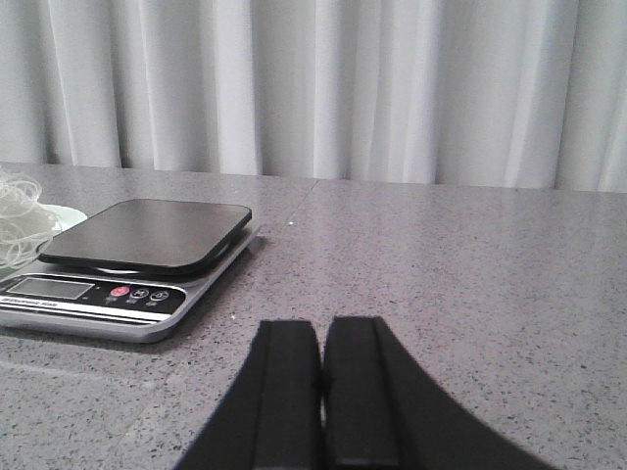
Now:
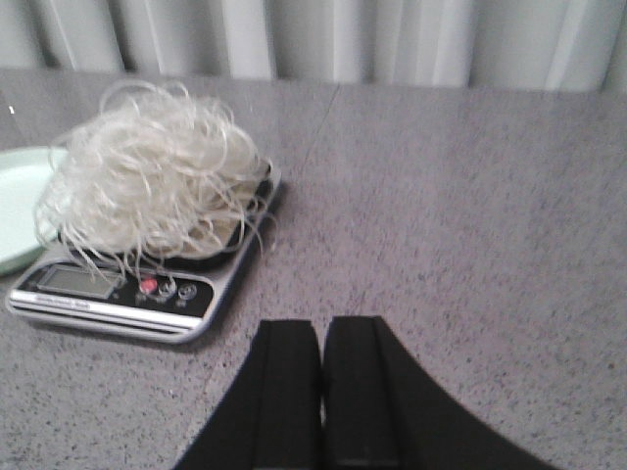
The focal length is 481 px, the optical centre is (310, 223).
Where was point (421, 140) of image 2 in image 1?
[393, 214]
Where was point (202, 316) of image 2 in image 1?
[171, 313]
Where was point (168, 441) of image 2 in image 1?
[119, 421]
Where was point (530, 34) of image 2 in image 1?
[485, 140]
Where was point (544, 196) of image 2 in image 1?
[507, 250]
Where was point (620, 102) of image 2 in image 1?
[571, 195]
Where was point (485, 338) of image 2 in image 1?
[456, 345]
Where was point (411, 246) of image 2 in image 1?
[383, 280]
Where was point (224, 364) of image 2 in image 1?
[189, 362]
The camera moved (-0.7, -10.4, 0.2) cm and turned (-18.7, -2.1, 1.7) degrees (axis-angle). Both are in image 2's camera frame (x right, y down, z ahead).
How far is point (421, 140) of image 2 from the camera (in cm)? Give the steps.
In image 1: (393, 214)
Lens distortion: small
With the camera's turn undone = (393, 214) rotated by (18.7, 2.1, -1.7) degrees = (415, 46)
Parallax in y = 46 - 140 = -94 px
Pixels from centre = 46 - 223 = -177 px
Depth = (focal length * move down - pixels from centre * move ahead) / parallax = (481 * (-10.4) - (-177) * 0.2) / (-94) = (-5002.4 - (-35.4)) / (-94) = -4967 / (-94) = 52.8 cm
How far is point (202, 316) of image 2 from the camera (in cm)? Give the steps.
In image 1: (171, 313)
Lens distortion: small
With the camera's turn undone = (171, 313) rotated by (18.7, 2.1, -1.7) degrees = (191, 158)
Parallax in y = 158 - 316 = -158 px
Pixels from centre = 158 - 223 = -65 px
Depth = (focal length * move down - pixels from centre * move ahead) / parallax = (481 * (-10.4) - (-65) * 0.2) / (-158) = (-5002.4 - (-13)) / (-158) = -4989.4 / (-158) = 31.6 cm
